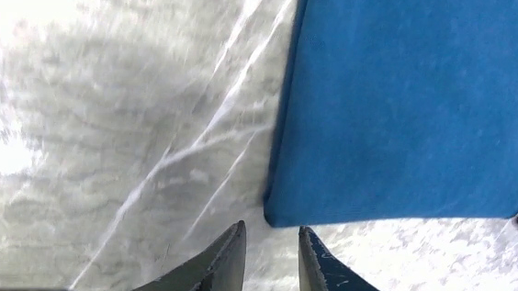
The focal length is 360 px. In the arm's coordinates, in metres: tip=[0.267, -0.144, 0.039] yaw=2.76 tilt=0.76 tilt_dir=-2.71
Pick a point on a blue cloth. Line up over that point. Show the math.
Blue cloth: at (422, 73)
Spot straight below the gripper: (240, 209)
Gap right in the picture ≈ 0.094 m
Gap up in the picture ≈ 0.062 m
Picture right, in the arm's axes = (cos(yaw), sin(yaw)) = (cos(2.76), sin(2.76)) = (-0.928, 0.372)
Picture up, in the arm's axes = (-sin(yaw), cos(yaw)) = (-0.372, -0.928)
Move = gap right * picture right + gap up * picture up = 0.094 * (-0.928, 0.372) + 0.062 * (-0.372, -0.928) = (-0.110, -0.023) m
Goal = tip + move = (0.267, -0.144) + (-0.110, -0.023) = (0.157, -0.167) m
Length of the move = sqrt((-0.110)^2 + (-0.023)^2) = 0.112 m
Already lined up (within 0.02 m)? 0.112 >= 0.02, so no
